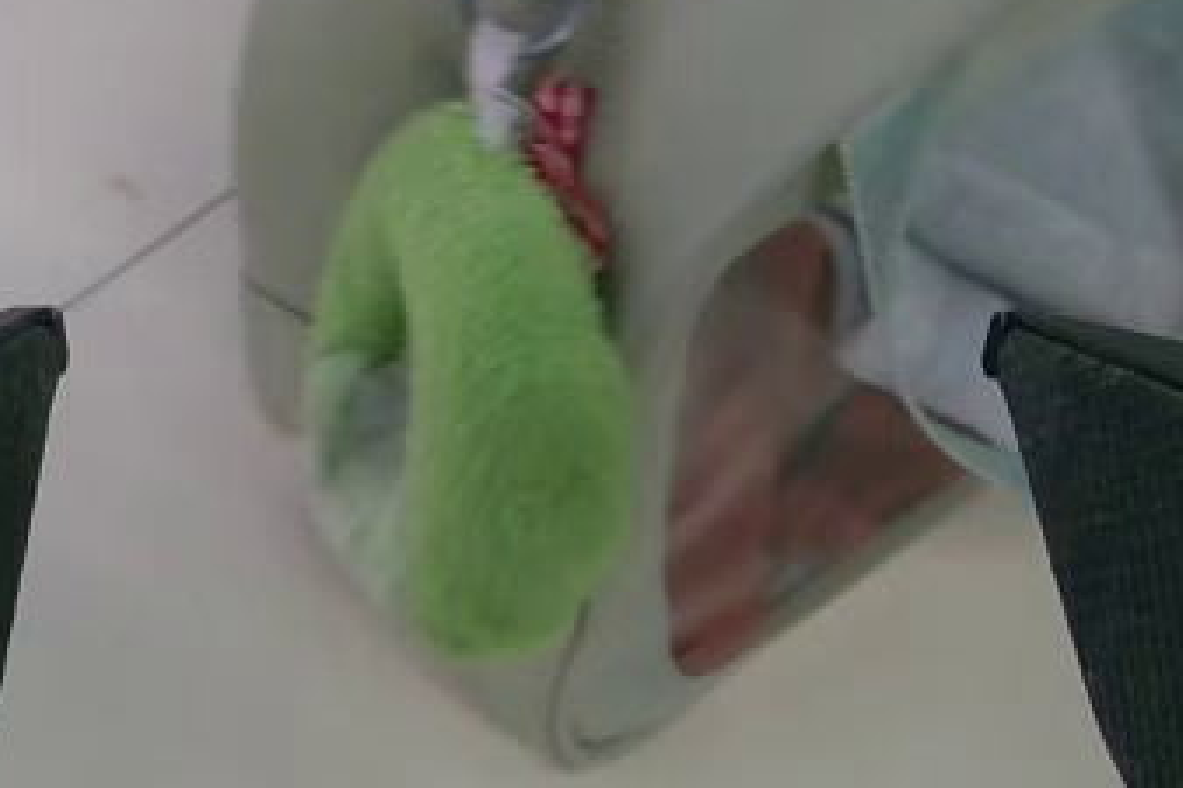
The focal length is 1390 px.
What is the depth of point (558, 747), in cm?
23.5
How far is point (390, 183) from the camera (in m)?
0.17
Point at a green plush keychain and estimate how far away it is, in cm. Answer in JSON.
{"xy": [477, 383], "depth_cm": 14.5}
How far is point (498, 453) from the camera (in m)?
0.14
